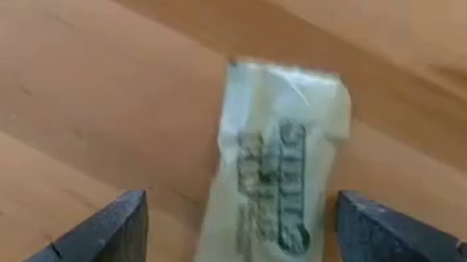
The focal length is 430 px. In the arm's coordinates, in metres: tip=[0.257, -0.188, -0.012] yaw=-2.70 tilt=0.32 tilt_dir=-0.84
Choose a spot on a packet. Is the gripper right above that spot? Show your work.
Packet: pixel (286, 103)
Going straight down, the gripper lands at: (249, 203)
Gap right in the image: about 0.009 m
Gap up in the image: about 0.027 m
Image right, in the arm's axes = (cos(yaw), sin(yaw)) = (cos(-2.70), sin(-2.70)) = (-0.904, -0.427)
Image up, in the arm's axes = (-sin(yaw), cos(yaw)) = (0.427, -0.904)
Move = gap right * image right + gap up * image up = 0.009 * (-0.904, -0.427) + 0.027 * (0.427, -0.904) = (0.003, -0.028) m
Goal = tip + move = (0.257, -0.188) + (0.003, -0.028) = (0.260, -0.216) m
Length of the move = sqrt(0.003^2 + (-0.028)^2) = 0.028 m
Lined up (within 0.02 m)? 0.028 >= 0.02, so no
